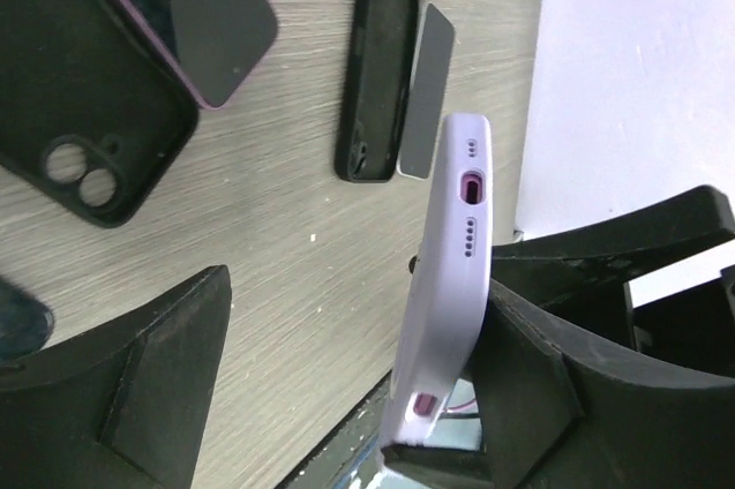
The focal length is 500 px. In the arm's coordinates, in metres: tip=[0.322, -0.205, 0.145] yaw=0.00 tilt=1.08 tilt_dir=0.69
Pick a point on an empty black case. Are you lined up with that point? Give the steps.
Empty black case: at (35, 85)
Where the gripper would land if it went straight down: (105, 210)
Error right in the image ≈ -0.022 m
Error up in the image ≈ 0.054 m
Image right, in the arm's axes = (cos(yaw), sin(yaw)) = (cos(0.00), sin(0.00)) = (1.000, 0.000)
Image up, in the arm's axes = (-sin(yaw), cos(yaw)) = (0.000, 1.000)
Move = error right × image right + error up × image up = -0.022 × (1.000, 0.000) + 0.054 × (0.000, 1.000) = (-0.022, 0.054) m
New position = tip + move = (0.322, -0.205) + (-0.022, 0.054) = (0.300, -0.151) m
Length of the move = √((-0.022)² + 0.054²) = 0.058 m
Lined up (within 0.02 m)? 0.058 ≥ 0.02, so no
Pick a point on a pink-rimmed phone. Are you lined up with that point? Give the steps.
Pink-rimmed phone: at (196, 5)
Where the gripper would land if it went straight down: (105, 210)
Error right in the image ≈ 0.051 m
Error up in the image ≈ 0.088 m
Image right, in the arm's axes = (cos(yaw), sin(yaw)) = (cos(0.00), sin(0.00)) = (1.000, 0.000)
Image up, in the arm's axes = (-sin(yaw), cos(yaw)) = (0.000, 1.000)
Move = error right × image right + error up × image up = 0.051 × (1.000, 0.000) + 0.088 × (0.000, 1.000) = (0.051, 0.088) m
New position = tip + move = (0.322, -0.205) + (0.051, 0.088) = (0.373, -0.117) m
Length of the move = √(0.051² + 0.088²) = 0.102 m
Lined up (within 0.02 m)? 0.102 ≥ 0.02, so no
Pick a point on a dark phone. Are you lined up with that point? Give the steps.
Dark phone: at (375, 74)
Where the gripper would land if it went straight down: (105, 210)
Error right in the image ≈ 0.216 m
Error up in the image ≈ 0.057 m
Image right, in the arm's axes = (cos(yaw), sin(yaw)) = (cos(0.00), sin(0.00)) = (1.000, 0.000)
Image up, in the arm's axes = (-sin(yaw), cos(yaw)) = (0.000, 1.000)
Move = error right × image right + error up × image up = 0.216 × (1.000, 0.000) + 0.057 × (0.000, 1.000) = (0.216, 0.057) m
New position = tip + move = (0.322, -0.205) + (0.216, 0.057) = (0.538, -0.148) m
Length of the move = √(0.216² + 0.057²) = 0.223 m
Lined up (within 0.02 m)? 0.223 ≥ 0.02, so no
